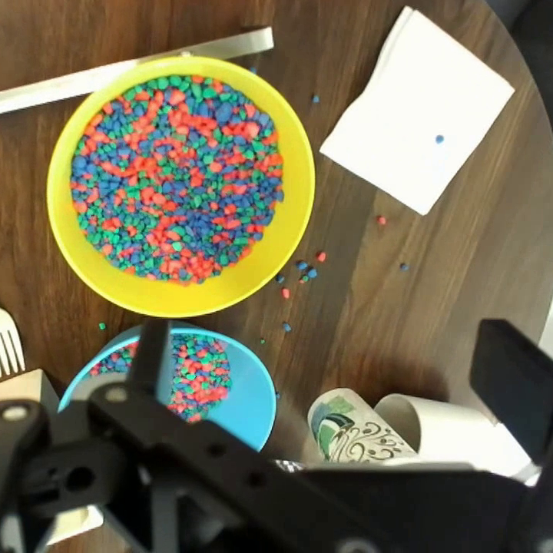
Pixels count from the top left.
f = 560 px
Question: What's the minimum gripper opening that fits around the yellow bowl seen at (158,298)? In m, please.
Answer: 0.176 m

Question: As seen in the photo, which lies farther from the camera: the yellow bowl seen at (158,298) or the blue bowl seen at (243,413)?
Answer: the blue bowl

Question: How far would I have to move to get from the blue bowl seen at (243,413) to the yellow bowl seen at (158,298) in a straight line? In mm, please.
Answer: 156 mm

